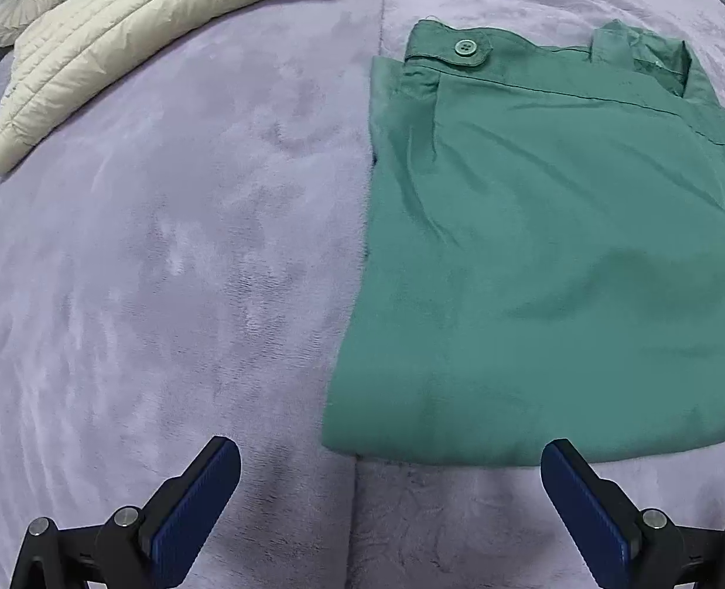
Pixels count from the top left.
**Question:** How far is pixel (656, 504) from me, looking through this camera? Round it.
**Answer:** about 0.15 metres

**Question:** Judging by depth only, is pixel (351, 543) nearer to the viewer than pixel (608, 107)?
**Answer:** yes

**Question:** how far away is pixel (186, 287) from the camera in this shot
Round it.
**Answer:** about 0.23 metres

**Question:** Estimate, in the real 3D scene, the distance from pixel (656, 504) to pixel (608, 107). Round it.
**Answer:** about 0.33 metres

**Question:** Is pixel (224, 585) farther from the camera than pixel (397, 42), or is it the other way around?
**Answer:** pixel (397, 42)

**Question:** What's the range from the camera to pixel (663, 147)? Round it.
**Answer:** about 0.22 metres

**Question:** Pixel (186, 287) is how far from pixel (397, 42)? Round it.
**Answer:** about 0.30 metres

